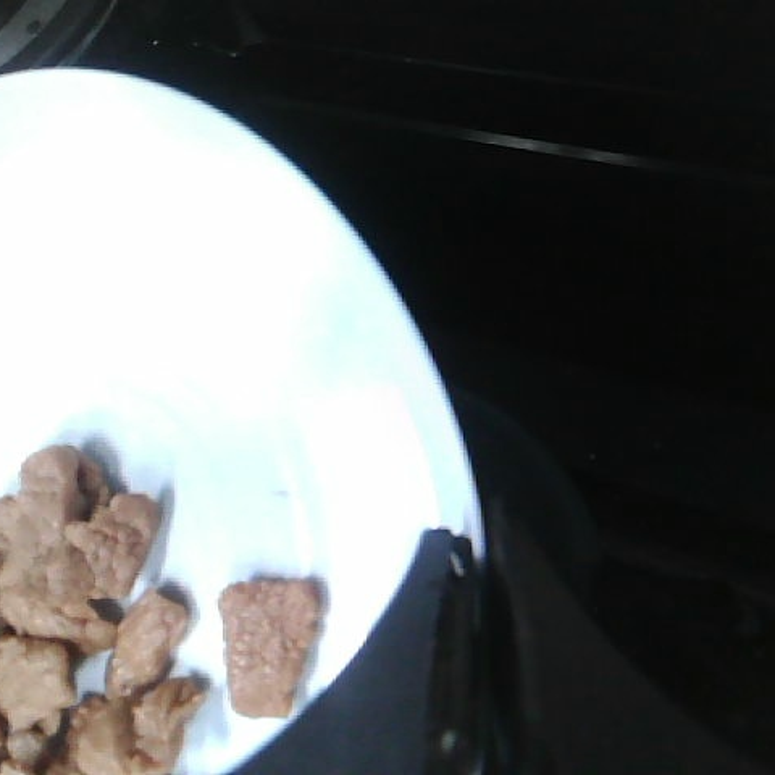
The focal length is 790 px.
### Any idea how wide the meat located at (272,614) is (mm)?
I'd estimate 16 mm.

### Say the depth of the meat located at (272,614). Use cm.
It's 14.5 cm away.

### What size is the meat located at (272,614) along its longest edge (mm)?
I'd say 23 mm.

